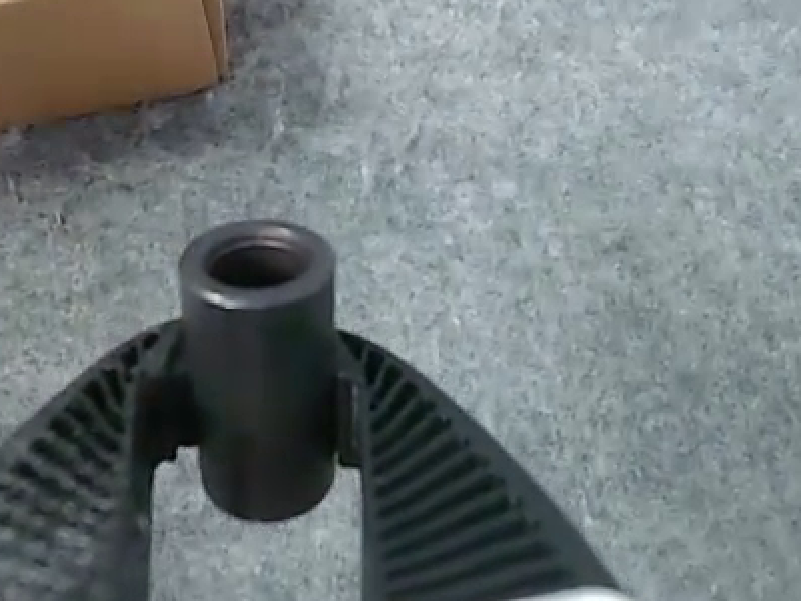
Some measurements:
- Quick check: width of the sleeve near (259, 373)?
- 1.9 cm
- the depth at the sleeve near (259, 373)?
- 11.4 cm
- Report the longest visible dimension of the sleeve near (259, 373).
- 4.2 cm
